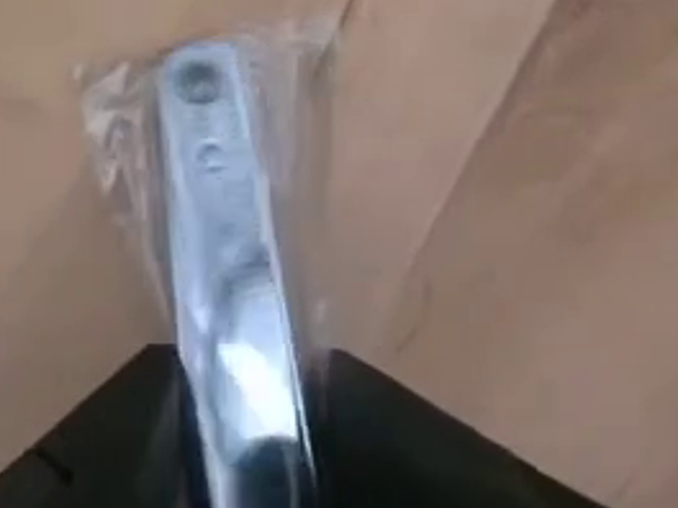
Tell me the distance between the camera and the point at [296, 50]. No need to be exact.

0.12 m.

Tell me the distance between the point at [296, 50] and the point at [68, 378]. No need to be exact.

0.06 m.

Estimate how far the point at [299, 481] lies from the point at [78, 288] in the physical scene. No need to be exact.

0.04 m.

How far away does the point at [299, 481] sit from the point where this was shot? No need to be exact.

0.09 m.

